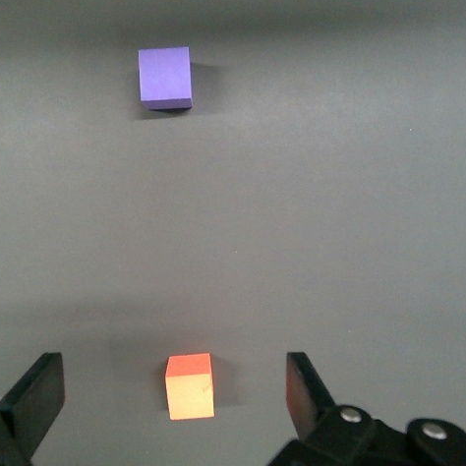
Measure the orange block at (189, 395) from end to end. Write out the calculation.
Actual size ≈ 8.7 cm
Endpoints: (186, 354), (192, 419)
Size in the image = sqrt((192 - 186)^2 + (419 - 354)^2) = 65 px
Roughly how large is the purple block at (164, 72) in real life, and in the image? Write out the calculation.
Actual size ≈ 7.3 cm
Endpoints: (163, 49), (167, 109)
Size in the image = sqrt((167 - 163)^2 + (109 - 49)^2) = 60 px
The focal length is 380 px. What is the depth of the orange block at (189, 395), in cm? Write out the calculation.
Depth = focal length * actual size / size in the image = 380 * 8.7 / 65 = 50.9 cm
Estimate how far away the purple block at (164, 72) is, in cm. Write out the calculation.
Depth = focal length * actual size / size in the image = 380 * 7.3 / 60 = 46.2 cm
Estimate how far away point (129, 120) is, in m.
0.523
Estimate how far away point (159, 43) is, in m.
0.509
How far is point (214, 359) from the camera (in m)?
0.569
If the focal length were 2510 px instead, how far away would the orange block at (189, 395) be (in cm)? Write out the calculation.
Depth = focal length * actual size / size in the image = 2510 * 8.7 / 65 = 336.0 cm
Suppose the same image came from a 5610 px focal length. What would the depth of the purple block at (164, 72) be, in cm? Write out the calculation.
Depth = focal length * actual size / size in the image = 5610 * 7.3 / 60 = 682.5 cm
